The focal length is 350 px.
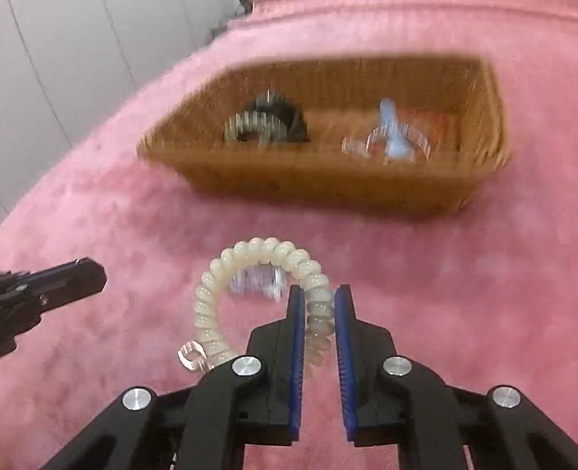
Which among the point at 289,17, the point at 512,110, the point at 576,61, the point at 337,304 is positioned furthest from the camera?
the point at 289,17

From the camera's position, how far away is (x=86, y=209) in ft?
1.133

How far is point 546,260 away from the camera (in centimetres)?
17.5

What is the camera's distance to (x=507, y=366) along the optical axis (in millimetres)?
143

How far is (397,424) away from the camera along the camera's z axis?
66 mm

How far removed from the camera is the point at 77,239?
31.0 cm

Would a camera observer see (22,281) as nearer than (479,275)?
Yes

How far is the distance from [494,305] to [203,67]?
661mm

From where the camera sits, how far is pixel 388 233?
226mm

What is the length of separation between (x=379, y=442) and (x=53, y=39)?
4.633 ft

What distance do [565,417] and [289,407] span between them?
0.470 ft

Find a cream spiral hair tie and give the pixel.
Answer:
[259, 293]

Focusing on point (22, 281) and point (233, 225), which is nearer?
point (22, 281)

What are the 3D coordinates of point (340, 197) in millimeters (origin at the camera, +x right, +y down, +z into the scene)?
(35, -26, 244)

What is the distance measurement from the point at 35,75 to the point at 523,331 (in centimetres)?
137.8

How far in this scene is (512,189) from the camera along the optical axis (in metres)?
0.224

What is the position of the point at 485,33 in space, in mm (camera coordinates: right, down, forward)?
(356, -371, 502)

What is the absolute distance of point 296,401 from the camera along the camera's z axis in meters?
0.074
